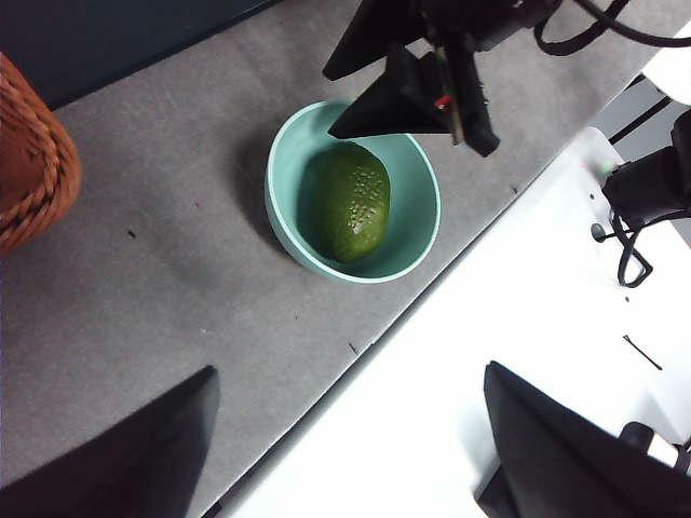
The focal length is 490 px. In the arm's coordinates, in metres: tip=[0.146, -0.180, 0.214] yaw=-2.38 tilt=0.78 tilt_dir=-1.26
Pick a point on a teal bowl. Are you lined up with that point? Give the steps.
Teal bowl: at (303, 137)
Where the gripper would land if it went straight down: (225, 407)
Error right in the image ≈ 0.031 m
Error up in the image ≈ 0.172 m
Image right, in the arm's axes = (cos(yaw), sin(yaw)) = (cos(-2.38), sin(-2.38)) = (-0.724, -0.690)
Image up, in the arm's axes = (-sin(yaw), cos(yaw)) = (0.690, -0.724)
Move = error right × image right + error up × image up = 0.031 × (-0.724, -0.690) + 0.172 × (0.690, -0.724) = (0.096, -0.146) m
Goal = tip + move = (0.146, -0.180) + (0.096, -0.146) = (0.242, -0.326) m
Length of the move = √(0.096² + (-0.146)²) = 0.175 m
Lined up (within 0.02 m)? 0.175 ≥ 0.02, so no
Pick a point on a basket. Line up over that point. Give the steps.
Basket: at (39, 161)
Where the gripper would land if it went straight down: (225, 407)
Error right in the image ≈ -0.104 m
Error up in the image ≈ 0.106 m
Image right, in the arm's axes = (cos(yaw), sin(yaw)) = (cos(-2.38), sin(-2.38)) = (-0.724, -0.690)
Image up, in the arm's axes = (-sin(yaw), cos(yaw)) = (0.690, -0.724)
Move = error right × image right + error up × image up = -0.104 × (-0.724, -0.690) + 0.106 × (0.690, -0.724) = (0.148, -0.005) m
Goal = tip + move = (0.146, -0.180) + (0.148, -0.005) = (0.294, -0.185) m
Length of the move = √(0.148² + (-0.005)²) = 0.148 m
Lined up before the move (within 0.02 m)? 0.148 ≥ 0.02, so no
